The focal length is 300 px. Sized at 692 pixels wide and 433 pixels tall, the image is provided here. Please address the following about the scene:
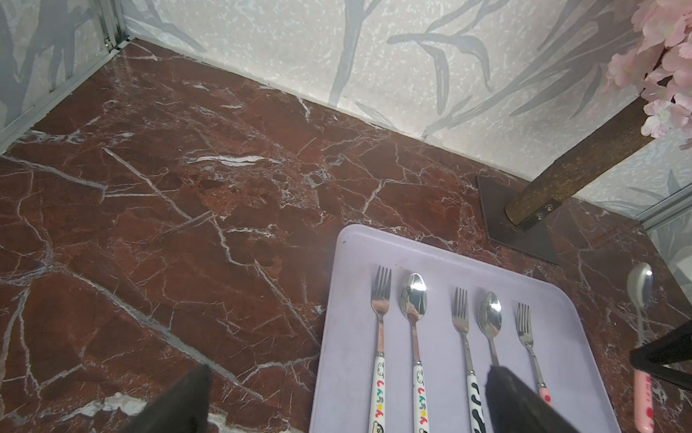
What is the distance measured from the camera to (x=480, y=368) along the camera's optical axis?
356 millimetres

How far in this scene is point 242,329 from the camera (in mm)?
301

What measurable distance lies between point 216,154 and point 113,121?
0.432 ft

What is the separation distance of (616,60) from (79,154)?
2.191 ft

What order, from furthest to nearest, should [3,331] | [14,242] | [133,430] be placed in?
1. [14,242]
2. [3,331]
3. [133,430]

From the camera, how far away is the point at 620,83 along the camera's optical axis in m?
0.38

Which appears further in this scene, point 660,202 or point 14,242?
point 660,202

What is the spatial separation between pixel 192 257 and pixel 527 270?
489 mm

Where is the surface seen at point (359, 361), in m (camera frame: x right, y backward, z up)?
(0.015, -0.317, -0.144)

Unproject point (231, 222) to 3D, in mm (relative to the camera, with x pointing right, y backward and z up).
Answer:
(-139, -363, -6)

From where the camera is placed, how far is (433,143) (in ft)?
2.02

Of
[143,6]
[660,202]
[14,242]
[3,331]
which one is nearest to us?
[3,331]

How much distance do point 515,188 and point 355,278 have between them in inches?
16.83

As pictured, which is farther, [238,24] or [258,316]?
[238,24]

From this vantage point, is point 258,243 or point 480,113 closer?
point 258,243

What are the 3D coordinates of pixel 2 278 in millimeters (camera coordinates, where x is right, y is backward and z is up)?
(-303, -262, -51)

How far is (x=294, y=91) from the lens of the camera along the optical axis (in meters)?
0.58

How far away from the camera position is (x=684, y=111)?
1.015ft

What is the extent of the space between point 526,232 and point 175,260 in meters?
0.55

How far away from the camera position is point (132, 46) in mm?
477

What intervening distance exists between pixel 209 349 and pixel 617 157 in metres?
0.54

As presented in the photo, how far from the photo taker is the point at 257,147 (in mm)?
444

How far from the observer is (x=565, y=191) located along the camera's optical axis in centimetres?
45.8
